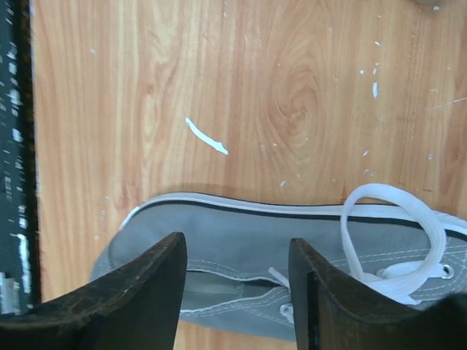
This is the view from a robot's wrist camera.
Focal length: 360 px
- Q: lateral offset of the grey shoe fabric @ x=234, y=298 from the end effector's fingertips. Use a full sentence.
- The off-center distance of the grey shoe fabric from the gripper centerline is 0.2 cm left.
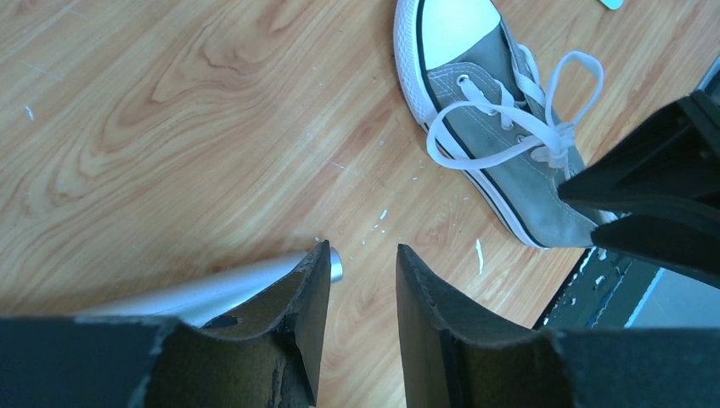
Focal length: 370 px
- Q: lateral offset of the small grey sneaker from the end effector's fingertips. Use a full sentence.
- The off-center distance of the small grey sneaker from the gripper centerline is 7.8 cm right.
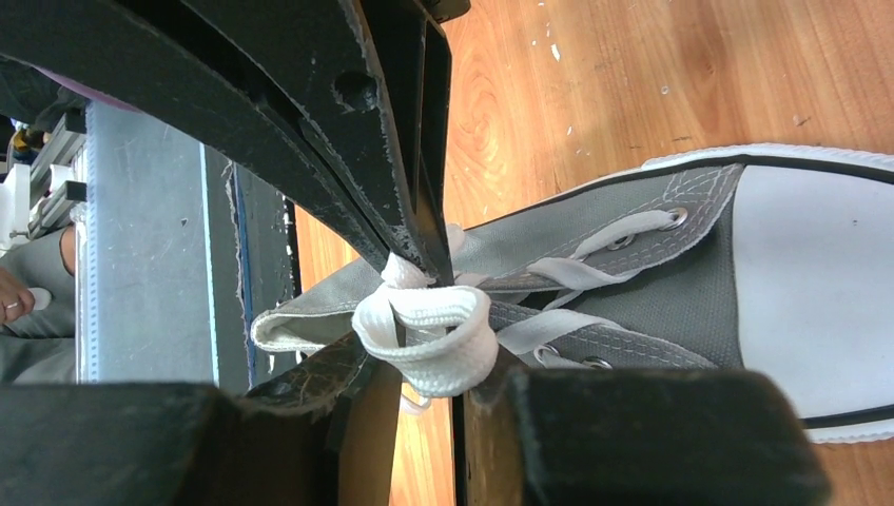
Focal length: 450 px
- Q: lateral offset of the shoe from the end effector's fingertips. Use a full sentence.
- The off-center distance of the shoe from the gripper centerline is 8.0 cm right.
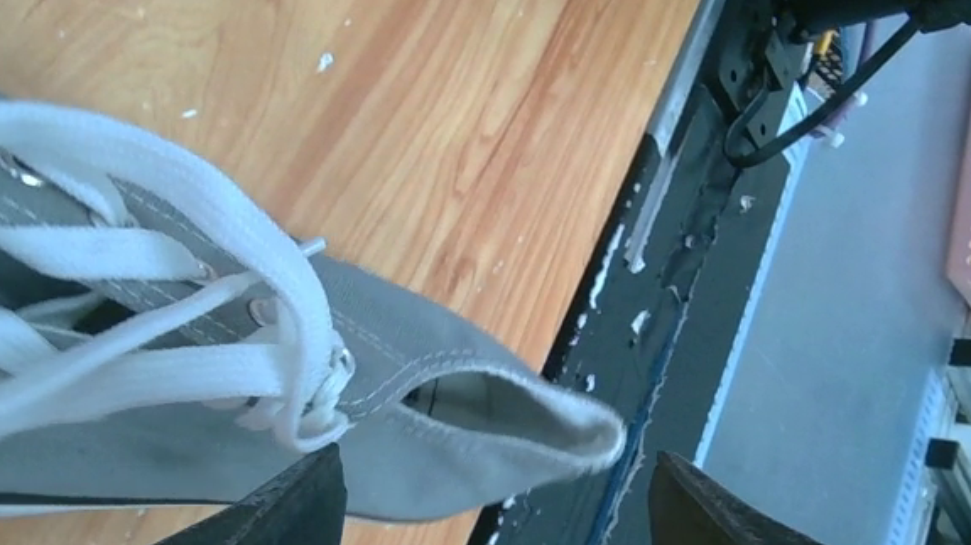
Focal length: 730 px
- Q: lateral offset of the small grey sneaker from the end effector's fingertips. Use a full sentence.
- The off-center distance of the small grey sneaker from the gripper centerline is 7.3 cm left.
